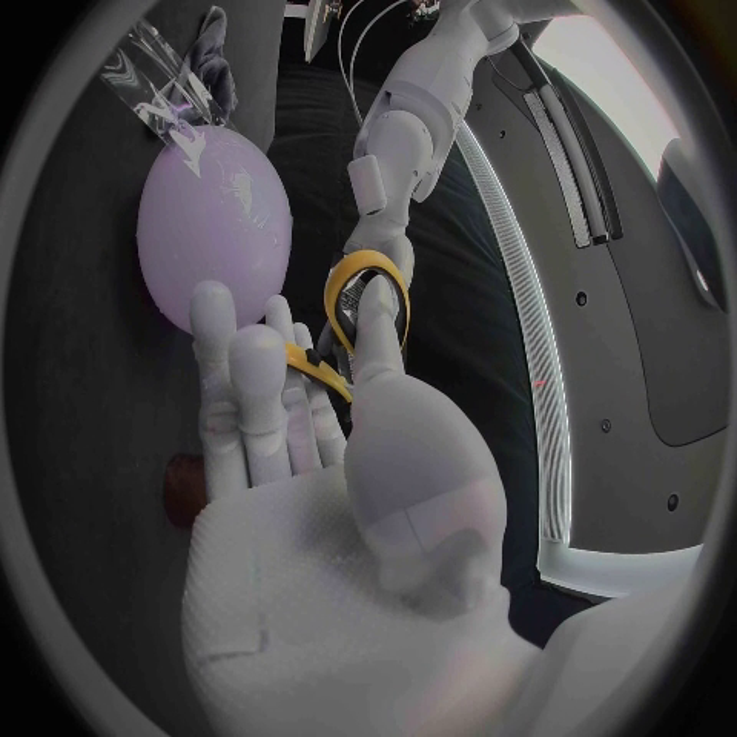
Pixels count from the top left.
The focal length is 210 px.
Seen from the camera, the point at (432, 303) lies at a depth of 39 inches.
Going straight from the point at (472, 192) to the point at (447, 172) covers 11 inches.
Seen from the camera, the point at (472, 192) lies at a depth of 57 inches.
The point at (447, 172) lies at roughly 54 inches from the camera.
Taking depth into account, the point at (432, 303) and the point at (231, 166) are 39 inches apart.
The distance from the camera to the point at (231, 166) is 4 inches.
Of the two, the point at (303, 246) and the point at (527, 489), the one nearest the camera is the point at (303, 246).
